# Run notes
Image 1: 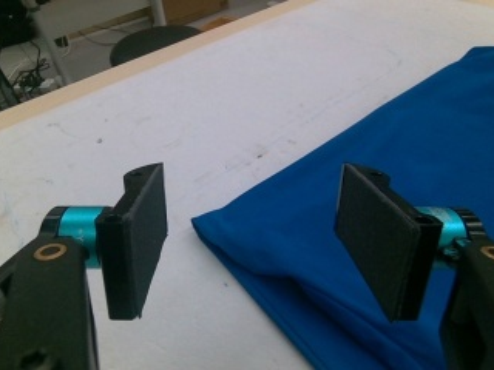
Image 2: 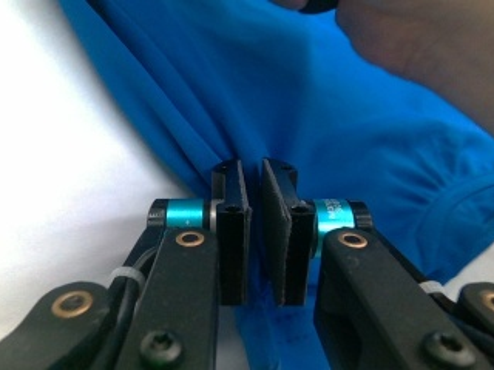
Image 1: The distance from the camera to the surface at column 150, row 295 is 19.6 cm.
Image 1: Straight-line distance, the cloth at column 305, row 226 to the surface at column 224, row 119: 14.2 cm.
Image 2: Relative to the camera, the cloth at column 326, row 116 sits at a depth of 17.7 cm.
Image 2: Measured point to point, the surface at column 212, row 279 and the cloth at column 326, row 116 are 13.6 cm apart.
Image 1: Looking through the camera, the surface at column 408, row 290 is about 8.1 cm away.
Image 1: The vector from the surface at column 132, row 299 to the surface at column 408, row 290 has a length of 6.5 cm.
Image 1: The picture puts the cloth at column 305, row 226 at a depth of 22.4 cm.
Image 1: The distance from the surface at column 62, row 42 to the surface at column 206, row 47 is 212.8 cm.
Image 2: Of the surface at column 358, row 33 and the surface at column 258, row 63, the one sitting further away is the surface at column 258, row 63.
